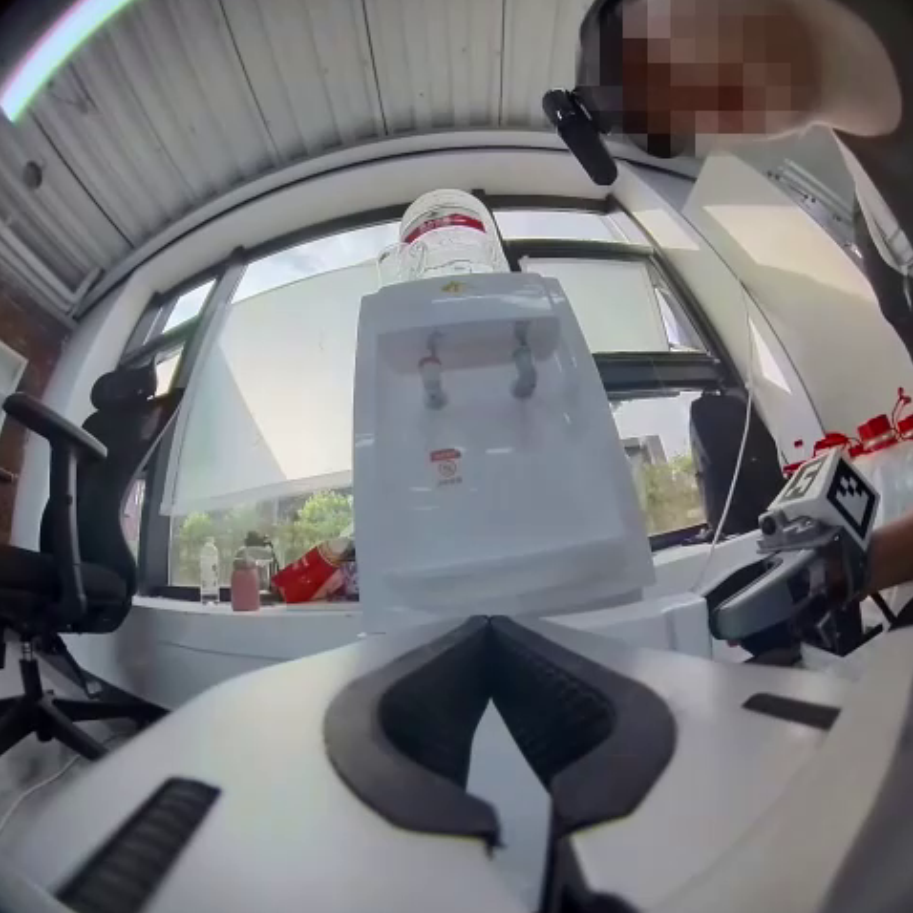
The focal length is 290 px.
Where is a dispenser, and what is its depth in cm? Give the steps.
Location: (488, 449)
Edges: (353, 462), (615, 433)
Size in the image = √((615 − 353)² + (462 − 433)²) = 264 px
Physical size ≈ 29.3 cm
Distance = focal length × physical size ÷ size in the image = 290 × 29.3 ÷ 264 = 32.2 cm
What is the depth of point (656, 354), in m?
1.012
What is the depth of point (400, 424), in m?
0.314
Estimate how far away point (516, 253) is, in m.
1.221
